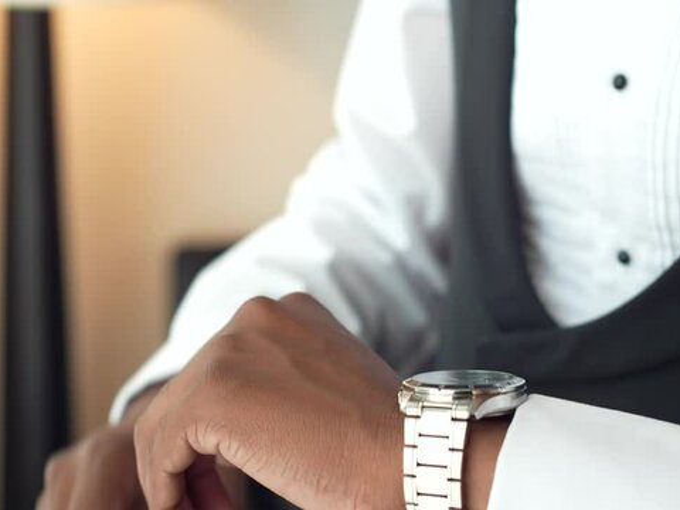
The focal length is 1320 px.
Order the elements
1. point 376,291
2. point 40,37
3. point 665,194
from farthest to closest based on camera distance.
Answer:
point 40,37
point 376,291
point 665,194

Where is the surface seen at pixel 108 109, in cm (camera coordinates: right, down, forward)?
(-38, -24, 215)

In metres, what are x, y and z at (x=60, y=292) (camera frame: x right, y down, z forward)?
(-0.42, 0.06, 1.98)

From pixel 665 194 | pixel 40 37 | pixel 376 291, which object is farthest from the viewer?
pixel 40 37

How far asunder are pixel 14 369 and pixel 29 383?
3 cm

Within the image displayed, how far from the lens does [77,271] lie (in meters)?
2.20

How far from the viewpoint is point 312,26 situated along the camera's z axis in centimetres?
211

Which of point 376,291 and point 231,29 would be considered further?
point 231,29

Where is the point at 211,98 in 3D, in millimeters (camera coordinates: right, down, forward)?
(-208, -253, 2134)

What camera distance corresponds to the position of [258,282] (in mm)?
965

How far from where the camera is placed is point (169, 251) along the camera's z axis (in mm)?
2194

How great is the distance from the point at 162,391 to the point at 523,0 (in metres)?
0.38

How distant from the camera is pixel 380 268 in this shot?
3.30 ft

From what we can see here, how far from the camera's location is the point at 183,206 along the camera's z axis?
218 cm

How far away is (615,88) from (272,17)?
52.1 inches

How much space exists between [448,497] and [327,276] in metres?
0.37

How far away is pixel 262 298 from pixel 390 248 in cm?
27

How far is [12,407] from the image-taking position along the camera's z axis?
1989 millimetres

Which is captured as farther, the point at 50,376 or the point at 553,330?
the point at 50,376

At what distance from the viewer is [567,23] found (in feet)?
2.91

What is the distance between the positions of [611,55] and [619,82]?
0.07 ft

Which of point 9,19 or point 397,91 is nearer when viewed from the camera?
point 397,91

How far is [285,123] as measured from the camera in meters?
2.14
